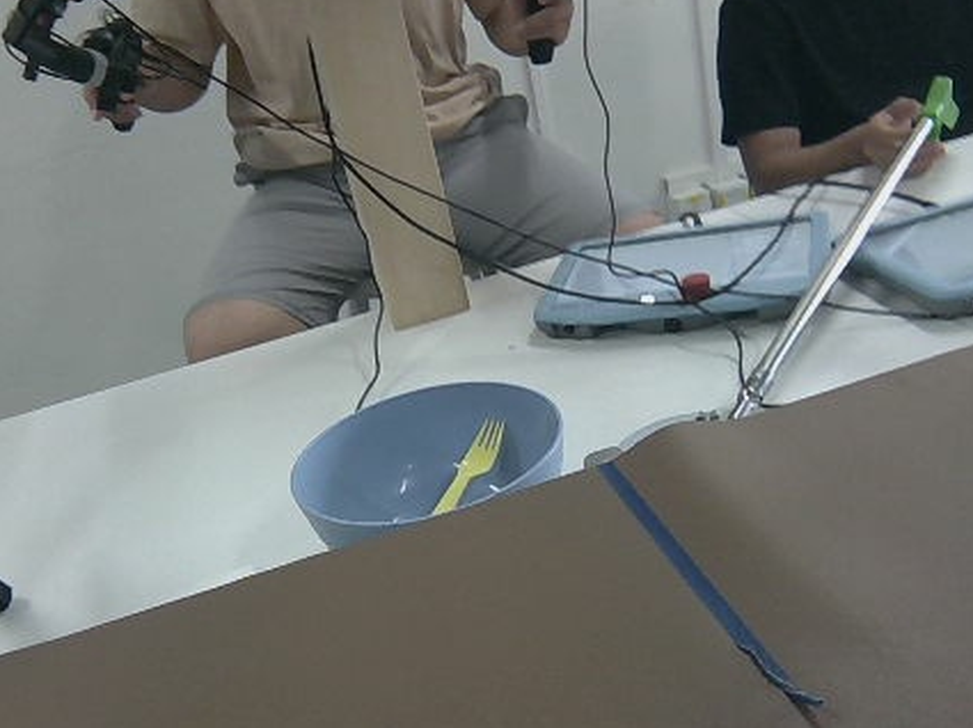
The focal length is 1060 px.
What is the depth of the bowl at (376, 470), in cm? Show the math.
True size ≈ 19.6 cm
Edges: (293, 496), (557, 410)
Size in the image = √((557 − 293)² + (496 − 410)²) = 278 px
Depth = focal length × true size ÷ size in the image = 1060 × 19.6 ÷ 278 = 74.7 cm
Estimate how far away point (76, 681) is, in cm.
58.4
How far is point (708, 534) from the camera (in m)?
0.574
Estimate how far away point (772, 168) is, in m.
1.556
